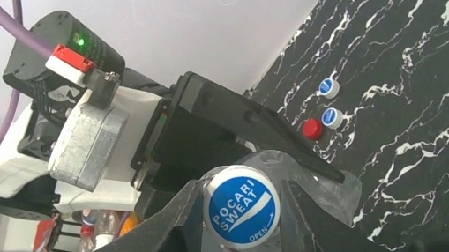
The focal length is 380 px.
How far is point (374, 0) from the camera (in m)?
0.607
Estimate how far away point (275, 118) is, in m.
0.286
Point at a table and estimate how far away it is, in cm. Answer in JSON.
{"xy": [447, 141], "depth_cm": 44.7}
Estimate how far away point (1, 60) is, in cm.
70.6
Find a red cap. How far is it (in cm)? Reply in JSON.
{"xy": [311, 129], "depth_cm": 61.6}
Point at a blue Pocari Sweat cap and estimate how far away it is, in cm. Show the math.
Position in the image: (242, 209)
Edges: (242, 165), (242, 250)
Size in pixels = 250 - 165 = 85 px
Real size ≈ 3.1 cm
Distance from the camera = focal length · real size / size in pixels = 380 · 3.1 / 85 = 13.9 cm
